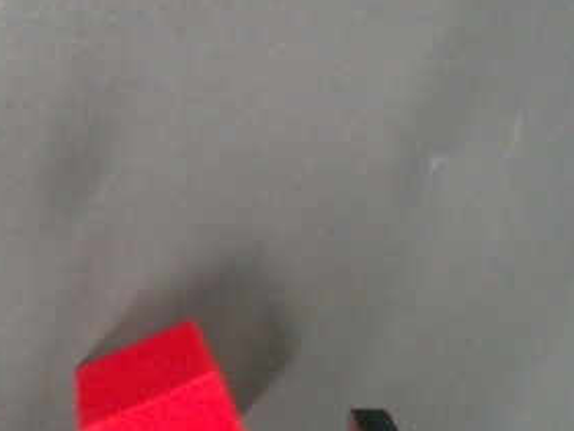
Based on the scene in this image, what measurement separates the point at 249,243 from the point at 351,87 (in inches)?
1.92

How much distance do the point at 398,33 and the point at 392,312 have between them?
0.248 feet

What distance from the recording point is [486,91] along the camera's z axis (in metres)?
0.222

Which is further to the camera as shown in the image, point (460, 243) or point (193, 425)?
point (460, 243)

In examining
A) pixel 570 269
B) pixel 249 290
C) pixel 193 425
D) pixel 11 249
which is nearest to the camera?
pixel 193 425

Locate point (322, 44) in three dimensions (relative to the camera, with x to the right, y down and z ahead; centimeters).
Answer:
(0.9, -4.4, 20.6)

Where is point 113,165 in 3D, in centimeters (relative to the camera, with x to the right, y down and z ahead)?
(-4.4, -1.3, 19.7)

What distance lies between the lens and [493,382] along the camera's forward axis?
0.791 ft

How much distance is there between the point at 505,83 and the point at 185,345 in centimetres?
11.1

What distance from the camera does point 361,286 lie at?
0.223 metres

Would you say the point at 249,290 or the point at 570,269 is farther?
the point at 570,269

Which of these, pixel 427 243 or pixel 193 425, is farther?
pixel 427 243

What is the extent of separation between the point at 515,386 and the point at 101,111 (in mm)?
142

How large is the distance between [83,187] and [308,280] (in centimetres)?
6.6

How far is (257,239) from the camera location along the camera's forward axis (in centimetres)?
21.2

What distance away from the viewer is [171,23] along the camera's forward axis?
19.4cm

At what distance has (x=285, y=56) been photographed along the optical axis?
0.204m

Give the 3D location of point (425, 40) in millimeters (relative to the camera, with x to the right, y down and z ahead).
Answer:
(36, -46, 214)

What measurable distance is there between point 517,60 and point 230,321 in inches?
4.10

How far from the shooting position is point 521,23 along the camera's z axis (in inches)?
8.70

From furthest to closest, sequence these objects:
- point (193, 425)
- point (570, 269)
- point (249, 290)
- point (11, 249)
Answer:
point (570, 269), point (249, 290), point (11, 249), point (193, 425)

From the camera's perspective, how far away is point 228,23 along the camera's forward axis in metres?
0.198

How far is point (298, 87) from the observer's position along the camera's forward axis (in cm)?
20.7
